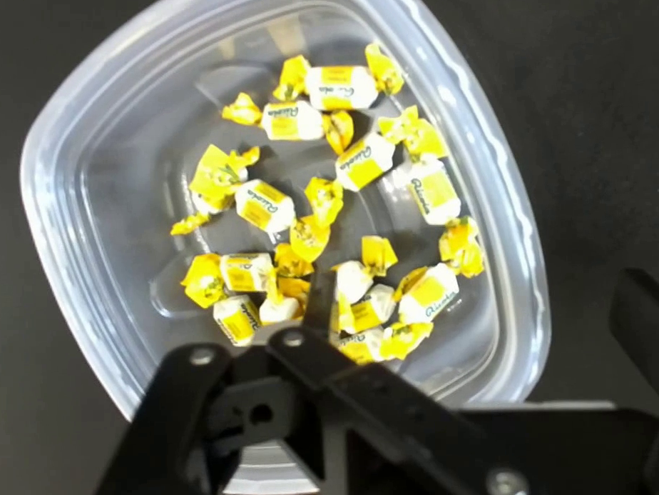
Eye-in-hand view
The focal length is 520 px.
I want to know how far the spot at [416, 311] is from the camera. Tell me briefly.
Approximately 8 inches.
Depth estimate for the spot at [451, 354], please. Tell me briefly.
Around 8 inches.
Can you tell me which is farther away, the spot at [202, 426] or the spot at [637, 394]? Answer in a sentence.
The spot at [637, 394] is the farther one.
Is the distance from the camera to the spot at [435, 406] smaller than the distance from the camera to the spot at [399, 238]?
Yes.
